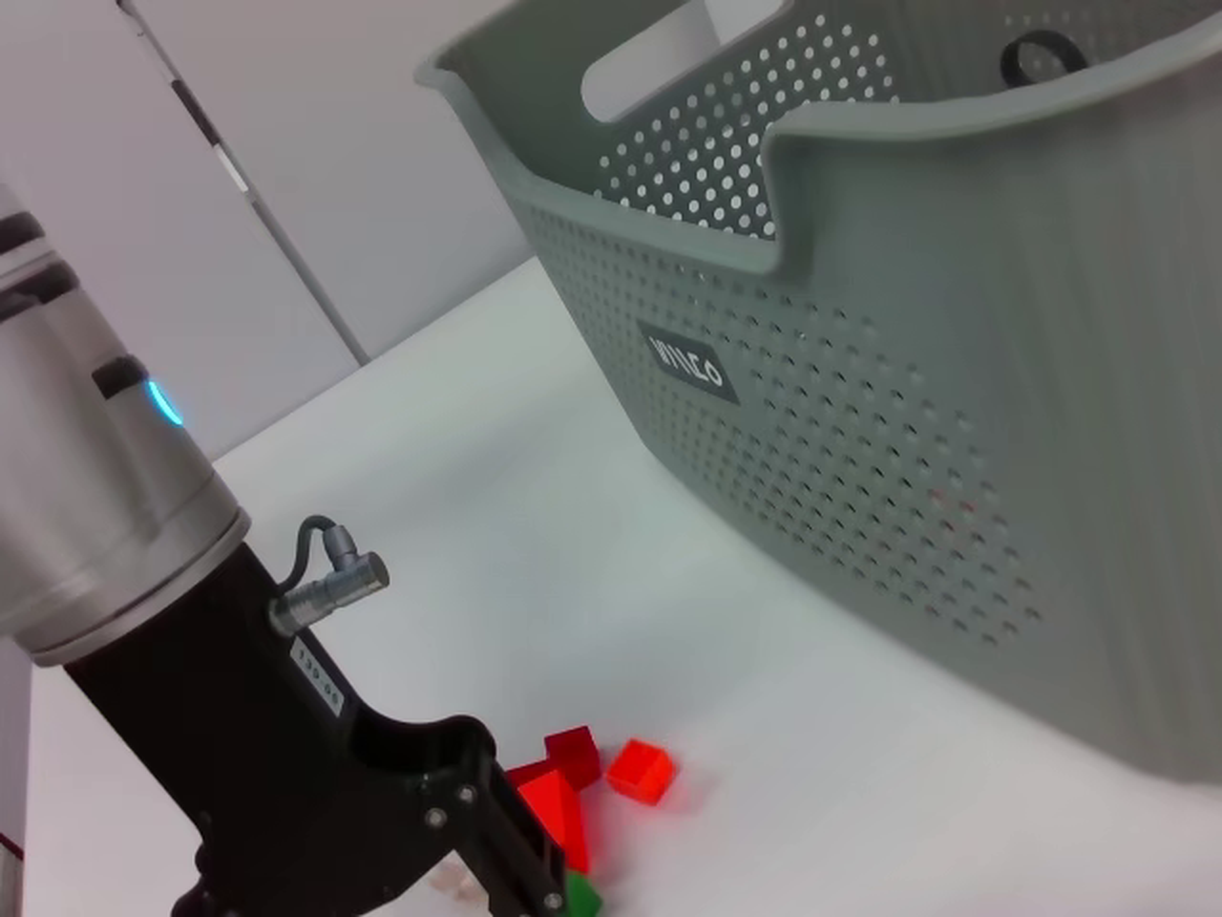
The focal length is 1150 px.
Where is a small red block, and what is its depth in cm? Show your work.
Location: (642, 772)
Edges: (619, 756), (667, 788)
Span in the image = sqrt((667 - 619)^2 + (788 - 756)^2) = 58 px
Actual span: about 1.8 cm
Depth = focal length * actual span / span in the image = 1150 * 1.8 / 58 = 35.7 cm
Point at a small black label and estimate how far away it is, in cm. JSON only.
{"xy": [684, 358], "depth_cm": 35.8}
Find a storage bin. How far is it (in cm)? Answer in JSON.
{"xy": [913, 333], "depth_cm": 23.6}
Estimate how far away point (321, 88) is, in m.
0.720
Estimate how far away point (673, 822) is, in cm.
36.0
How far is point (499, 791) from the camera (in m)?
0.298
